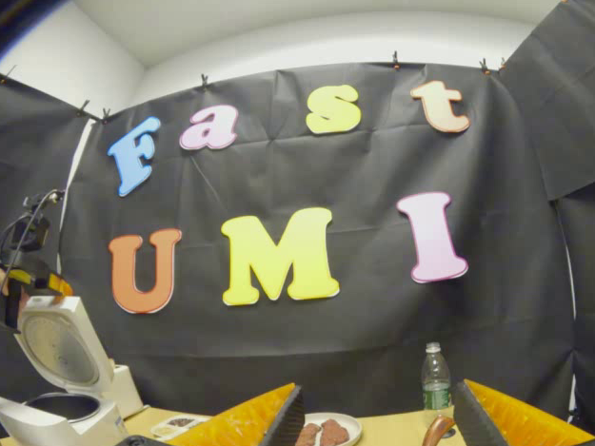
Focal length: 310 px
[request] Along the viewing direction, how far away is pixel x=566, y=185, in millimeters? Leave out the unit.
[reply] 669
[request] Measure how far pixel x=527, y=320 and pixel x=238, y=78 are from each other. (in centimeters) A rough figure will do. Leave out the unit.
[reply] 150
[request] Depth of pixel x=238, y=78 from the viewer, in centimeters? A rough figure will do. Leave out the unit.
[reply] 120
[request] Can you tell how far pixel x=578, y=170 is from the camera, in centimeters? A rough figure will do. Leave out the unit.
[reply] 61
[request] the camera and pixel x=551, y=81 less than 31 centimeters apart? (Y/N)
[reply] N
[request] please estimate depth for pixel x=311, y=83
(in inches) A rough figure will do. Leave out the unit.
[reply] 45
